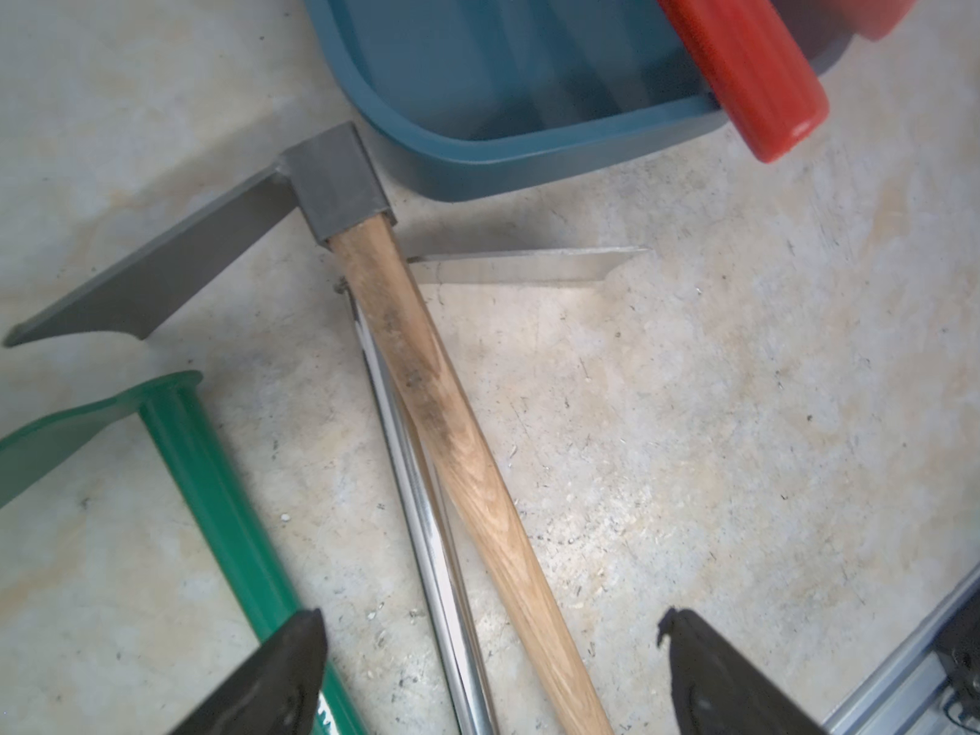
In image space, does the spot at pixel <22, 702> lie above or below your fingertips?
below
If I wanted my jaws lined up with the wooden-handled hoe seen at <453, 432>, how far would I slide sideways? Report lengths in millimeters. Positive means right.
-11
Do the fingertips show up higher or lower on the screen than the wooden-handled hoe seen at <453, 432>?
lower
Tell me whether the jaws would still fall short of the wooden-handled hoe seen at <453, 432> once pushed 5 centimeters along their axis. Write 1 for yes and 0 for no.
1
